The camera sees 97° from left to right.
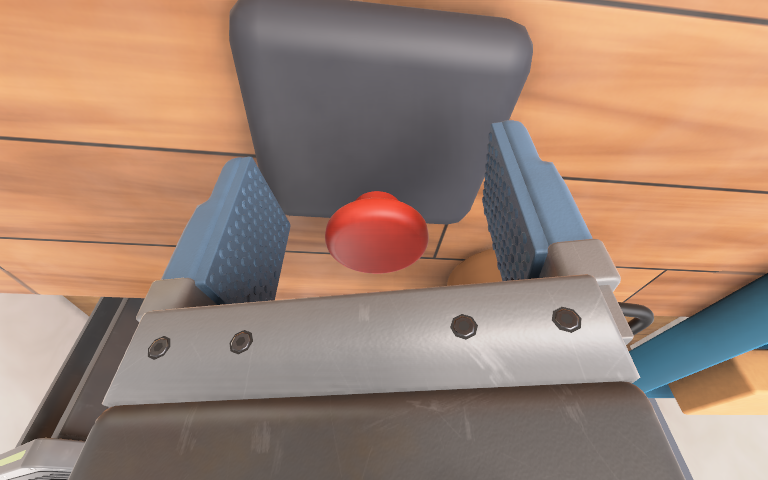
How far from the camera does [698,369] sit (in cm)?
35.1

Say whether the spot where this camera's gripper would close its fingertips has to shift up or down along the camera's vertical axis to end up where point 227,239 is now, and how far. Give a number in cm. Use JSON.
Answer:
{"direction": "down", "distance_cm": 2.2}

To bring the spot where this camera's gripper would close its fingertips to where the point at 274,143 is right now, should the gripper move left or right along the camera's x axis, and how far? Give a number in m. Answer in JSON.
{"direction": "left", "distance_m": 0.046}

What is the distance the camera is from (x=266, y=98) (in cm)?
13.6

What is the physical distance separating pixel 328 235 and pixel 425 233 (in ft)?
0.111

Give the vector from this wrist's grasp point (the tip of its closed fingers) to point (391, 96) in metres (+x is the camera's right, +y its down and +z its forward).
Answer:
(0.006, -0.035, 0.007)

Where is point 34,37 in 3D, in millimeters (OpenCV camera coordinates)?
(-148, -86, 145)

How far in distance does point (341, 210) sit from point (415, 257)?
1.32 inches

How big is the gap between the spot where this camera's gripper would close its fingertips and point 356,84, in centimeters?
3.9

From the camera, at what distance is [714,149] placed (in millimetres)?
196

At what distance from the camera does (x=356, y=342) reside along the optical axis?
0.064 m

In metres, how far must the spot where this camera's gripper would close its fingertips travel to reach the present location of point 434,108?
0.041

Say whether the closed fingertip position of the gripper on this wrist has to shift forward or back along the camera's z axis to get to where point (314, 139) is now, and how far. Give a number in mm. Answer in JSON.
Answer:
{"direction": "forward", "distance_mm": 22}

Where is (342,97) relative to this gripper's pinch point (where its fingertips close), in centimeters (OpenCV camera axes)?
(-1.3, -3.4, 0.7)

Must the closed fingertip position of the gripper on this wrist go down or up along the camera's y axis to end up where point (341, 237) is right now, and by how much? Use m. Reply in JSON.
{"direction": "down", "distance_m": 0.021}

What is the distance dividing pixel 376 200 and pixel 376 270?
3.3cm

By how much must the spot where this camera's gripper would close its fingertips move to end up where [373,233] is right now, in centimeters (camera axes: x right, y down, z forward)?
(-0.1, 2.0, -1.3)

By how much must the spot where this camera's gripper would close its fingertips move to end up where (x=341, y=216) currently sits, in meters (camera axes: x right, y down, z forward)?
(-0.011, 0.014, -0.016)

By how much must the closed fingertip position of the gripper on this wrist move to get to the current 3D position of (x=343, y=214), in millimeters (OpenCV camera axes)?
(-10, 14, -16)

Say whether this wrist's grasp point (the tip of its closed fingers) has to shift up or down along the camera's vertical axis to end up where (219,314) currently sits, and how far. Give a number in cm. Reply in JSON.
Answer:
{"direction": "down", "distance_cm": 3.8}
